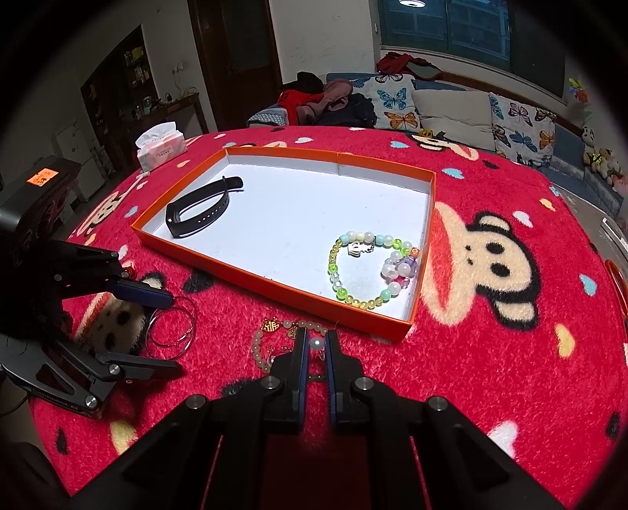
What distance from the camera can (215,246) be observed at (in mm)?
224

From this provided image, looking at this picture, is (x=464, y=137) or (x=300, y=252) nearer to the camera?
(x=300, y=252)

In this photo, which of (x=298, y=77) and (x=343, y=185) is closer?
(x=343, y=185)

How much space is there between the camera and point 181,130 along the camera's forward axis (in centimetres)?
225.8

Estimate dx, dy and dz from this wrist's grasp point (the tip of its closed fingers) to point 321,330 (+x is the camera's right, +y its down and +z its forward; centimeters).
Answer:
(0.4, 0.4, 3.0)

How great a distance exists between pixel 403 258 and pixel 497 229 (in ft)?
0.43

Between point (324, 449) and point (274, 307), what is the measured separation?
0.11 metres

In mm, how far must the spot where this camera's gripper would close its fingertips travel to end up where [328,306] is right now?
23

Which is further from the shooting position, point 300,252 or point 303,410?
point 300,252

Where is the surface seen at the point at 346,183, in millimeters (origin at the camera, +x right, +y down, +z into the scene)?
(38, -103, 271)

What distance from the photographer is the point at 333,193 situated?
260 mm

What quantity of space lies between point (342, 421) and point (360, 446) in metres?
0.06

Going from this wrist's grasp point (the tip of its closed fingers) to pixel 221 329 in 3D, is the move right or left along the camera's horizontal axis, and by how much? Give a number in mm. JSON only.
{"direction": "left", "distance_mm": 71}

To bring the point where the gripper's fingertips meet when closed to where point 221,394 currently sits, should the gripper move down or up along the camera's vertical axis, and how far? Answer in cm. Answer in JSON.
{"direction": "down", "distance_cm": 4.4}

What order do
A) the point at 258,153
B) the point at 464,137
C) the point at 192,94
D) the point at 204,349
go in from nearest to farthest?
the point at 204,349, the point at 258,153, the point at 464,137, the point at 192,94

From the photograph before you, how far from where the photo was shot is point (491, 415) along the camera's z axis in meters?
0.10

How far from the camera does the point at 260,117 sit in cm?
116.5

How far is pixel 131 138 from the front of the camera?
1702 millimetres

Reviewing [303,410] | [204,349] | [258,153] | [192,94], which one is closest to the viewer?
[303,410]

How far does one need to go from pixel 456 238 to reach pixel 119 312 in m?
0.34

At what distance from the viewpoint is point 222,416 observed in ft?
0.22

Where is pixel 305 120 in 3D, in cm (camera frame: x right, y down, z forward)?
(-5.5, -91.6, 126.1)

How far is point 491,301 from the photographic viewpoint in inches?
6.09

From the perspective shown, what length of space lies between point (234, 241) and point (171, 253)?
0.219ft

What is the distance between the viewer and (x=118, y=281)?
0.14 m

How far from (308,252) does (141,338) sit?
167mm

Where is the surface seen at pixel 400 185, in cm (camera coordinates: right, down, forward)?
(10.1, -10.0, 25.9)
